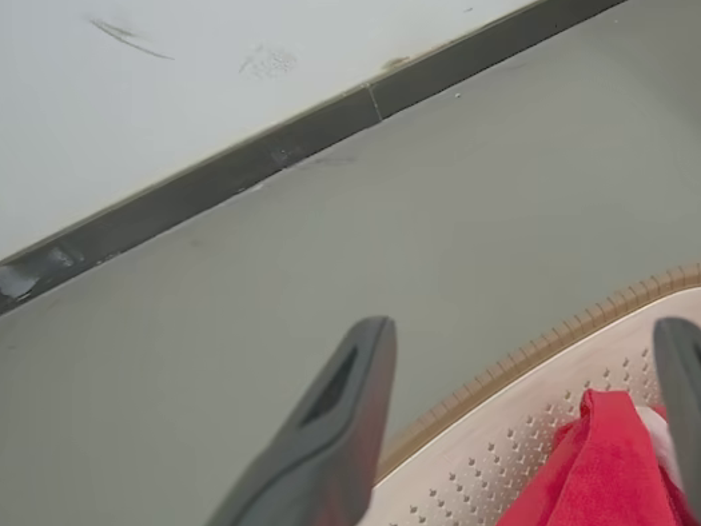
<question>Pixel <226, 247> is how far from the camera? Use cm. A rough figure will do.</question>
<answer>About 67 centimetres</answer>
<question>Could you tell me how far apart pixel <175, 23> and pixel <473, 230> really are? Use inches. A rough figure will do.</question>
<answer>About 12 inches</answer>
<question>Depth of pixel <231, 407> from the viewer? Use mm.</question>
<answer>About 559 millimetres</answer>
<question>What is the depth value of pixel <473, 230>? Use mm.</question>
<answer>About 586 millimetres</answer>
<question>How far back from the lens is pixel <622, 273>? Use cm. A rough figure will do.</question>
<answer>About 50 centimetres</answer>
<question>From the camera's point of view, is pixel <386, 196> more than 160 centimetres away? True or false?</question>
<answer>False</answer>
